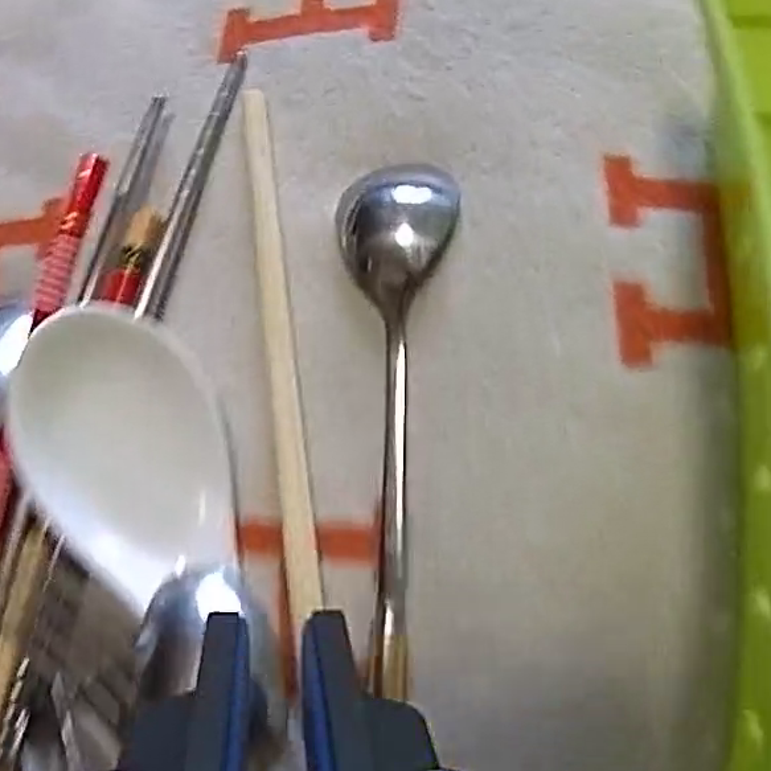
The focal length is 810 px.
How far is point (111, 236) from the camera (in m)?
0.174
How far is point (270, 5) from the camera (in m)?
0.180
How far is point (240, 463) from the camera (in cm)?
16.1
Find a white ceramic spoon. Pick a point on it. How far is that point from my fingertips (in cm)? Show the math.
Where the fingertips would meet: at (276, 647), depth ≈ 12.9 cm
White ceramic spoon: at (123, 441), depth ≈ 15.3 cm
Ahead = object depth - fingertip depth = 15.3 - 12.9 = 2.4 cm
Right of the fingertips ≈ -2.9 cm
Down from the fingertips ≈ -3.3 cm
Distance = sqrt(ahead^2 + right^2 + down^2) = sqrt(2.4^2 + (-2.9)^2 + (-3.3)^2) = 5.0 cm
